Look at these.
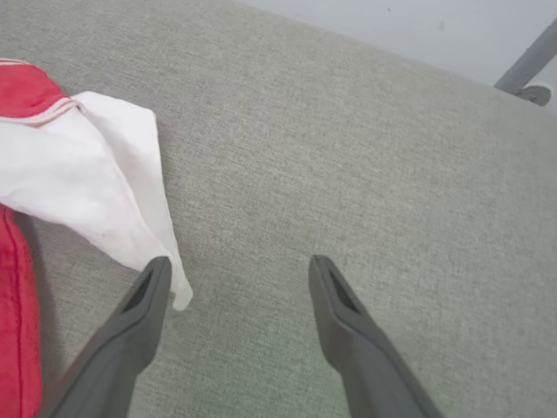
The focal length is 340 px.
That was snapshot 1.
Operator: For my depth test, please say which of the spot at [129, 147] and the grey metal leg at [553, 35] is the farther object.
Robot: the grey metal leg at [553, 35]
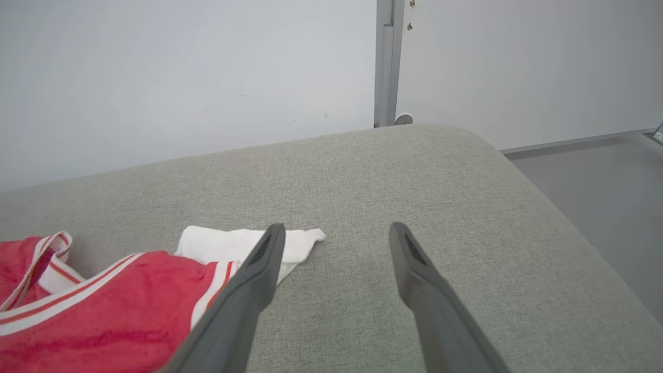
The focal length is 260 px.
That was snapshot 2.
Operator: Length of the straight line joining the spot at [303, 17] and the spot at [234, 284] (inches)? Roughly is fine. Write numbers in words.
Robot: eighteen inches
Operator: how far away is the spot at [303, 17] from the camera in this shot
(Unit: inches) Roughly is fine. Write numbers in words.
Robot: sixteen inches
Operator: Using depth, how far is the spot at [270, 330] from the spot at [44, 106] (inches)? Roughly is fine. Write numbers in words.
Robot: twenty-two inches
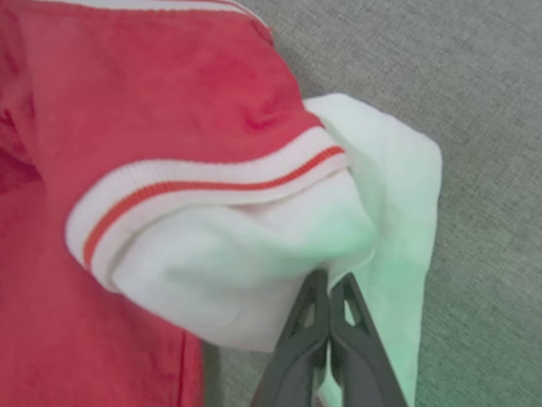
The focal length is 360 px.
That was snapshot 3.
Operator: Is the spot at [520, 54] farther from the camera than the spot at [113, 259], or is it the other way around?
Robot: the spot at [520, 54]
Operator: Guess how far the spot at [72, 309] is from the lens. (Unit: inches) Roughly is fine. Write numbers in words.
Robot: four inches
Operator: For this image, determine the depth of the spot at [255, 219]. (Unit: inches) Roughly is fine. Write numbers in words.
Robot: three inches
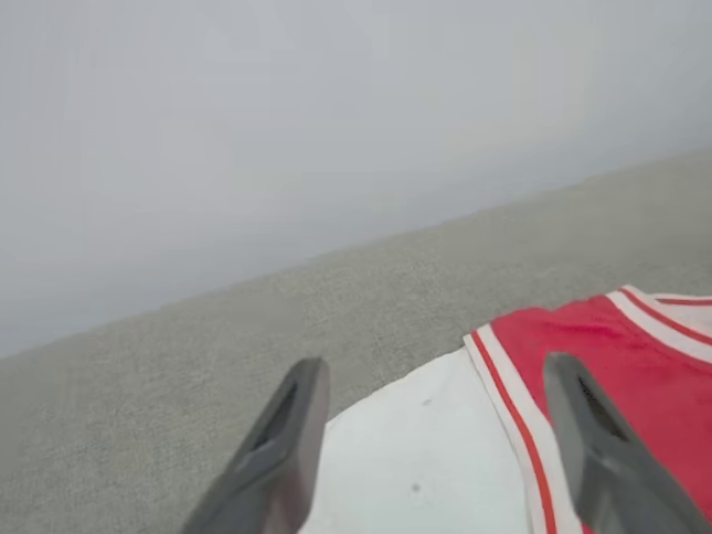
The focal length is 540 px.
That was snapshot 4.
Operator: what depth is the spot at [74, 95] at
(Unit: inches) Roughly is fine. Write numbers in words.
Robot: fifteen inches
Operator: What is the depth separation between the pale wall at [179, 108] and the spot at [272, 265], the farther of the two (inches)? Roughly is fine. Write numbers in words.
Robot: three inches
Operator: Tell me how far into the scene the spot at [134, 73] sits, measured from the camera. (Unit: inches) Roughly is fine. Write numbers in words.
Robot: fifteen inches
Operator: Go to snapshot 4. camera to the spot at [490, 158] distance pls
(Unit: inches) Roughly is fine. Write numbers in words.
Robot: nineteen inches
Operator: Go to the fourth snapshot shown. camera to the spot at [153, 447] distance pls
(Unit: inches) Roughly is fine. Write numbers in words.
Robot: eleven inches
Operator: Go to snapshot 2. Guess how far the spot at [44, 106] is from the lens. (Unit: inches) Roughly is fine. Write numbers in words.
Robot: sixteen inches
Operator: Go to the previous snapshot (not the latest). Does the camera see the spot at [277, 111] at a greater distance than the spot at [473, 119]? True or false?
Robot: false
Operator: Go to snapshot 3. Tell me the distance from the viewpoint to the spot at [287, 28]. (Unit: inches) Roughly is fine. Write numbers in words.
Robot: six inches
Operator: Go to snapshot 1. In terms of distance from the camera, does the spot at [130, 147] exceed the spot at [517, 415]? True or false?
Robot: false
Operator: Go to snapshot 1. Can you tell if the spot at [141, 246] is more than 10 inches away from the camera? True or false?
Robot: false
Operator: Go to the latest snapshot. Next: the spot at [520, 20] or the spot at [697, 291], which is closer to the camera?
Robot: the spot at [697, 291]
